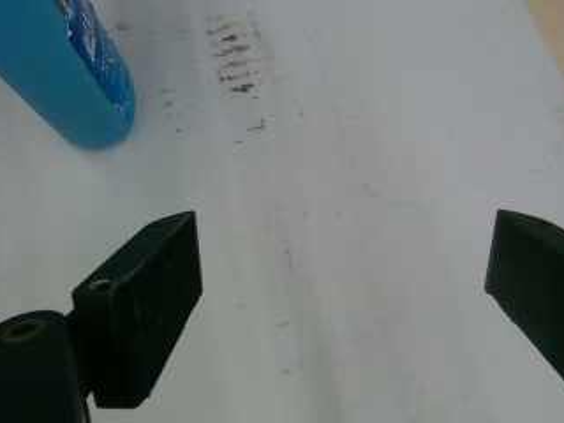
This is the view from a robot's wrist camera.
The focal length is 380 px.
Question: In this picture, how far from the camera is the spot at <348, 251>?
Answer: Approx. 253 mm

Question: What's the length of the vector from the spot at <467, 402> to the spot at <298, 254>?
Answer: Approx. 140 mm

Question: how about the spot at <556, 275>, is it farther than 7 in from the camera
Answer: No

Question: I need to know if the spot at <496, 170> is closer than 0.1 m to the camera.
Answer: No

